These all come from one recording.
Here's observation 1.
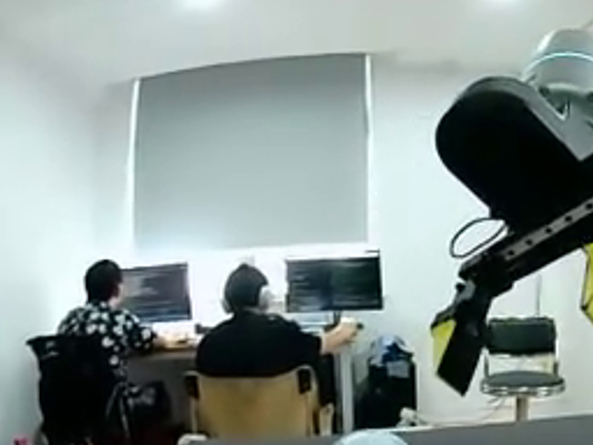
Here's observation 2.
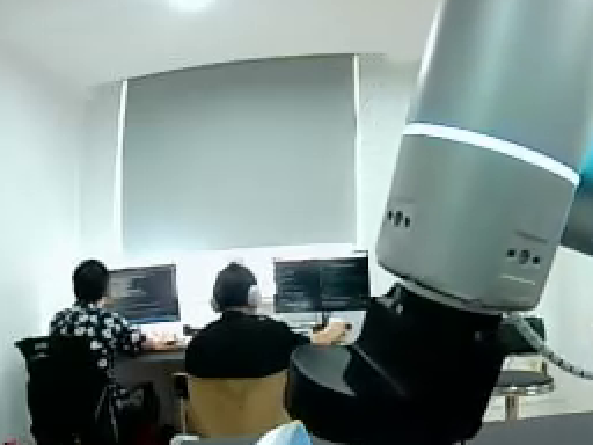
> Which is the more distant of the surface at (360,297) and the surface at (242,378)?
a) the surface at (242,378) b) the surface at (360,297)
b)
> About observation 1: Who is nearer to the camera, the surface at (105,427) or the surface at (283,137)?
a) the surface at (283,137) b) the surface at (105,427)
b)
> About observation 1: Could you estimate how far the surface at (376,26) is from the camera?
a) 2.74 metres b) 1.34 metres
a)
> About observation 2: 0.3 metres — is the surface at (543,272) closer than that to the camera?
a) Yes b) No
a)
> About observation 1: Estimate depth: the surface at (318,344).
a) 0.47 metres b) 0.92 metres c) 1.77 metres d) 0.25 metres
c)
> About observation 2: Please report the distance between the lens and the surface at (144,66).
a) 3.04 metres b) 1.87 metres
a)
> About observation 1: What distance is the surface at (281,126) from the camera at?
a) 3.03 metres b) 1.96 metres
a)
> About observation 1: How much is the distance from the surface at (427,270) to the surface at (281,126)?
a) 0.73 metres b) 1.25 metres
b)
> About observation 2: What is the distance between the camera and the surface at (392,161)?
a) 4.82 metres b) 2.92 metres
b)
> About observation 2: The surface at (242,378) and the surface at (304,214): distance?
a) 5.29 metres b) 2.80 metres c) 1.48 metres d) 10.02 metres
c)
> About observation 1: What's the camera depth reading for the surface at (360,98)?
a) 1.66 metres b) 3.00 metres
b)
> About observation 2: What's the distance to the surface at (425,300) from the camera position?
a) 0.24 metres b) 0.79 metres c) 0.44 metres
a)
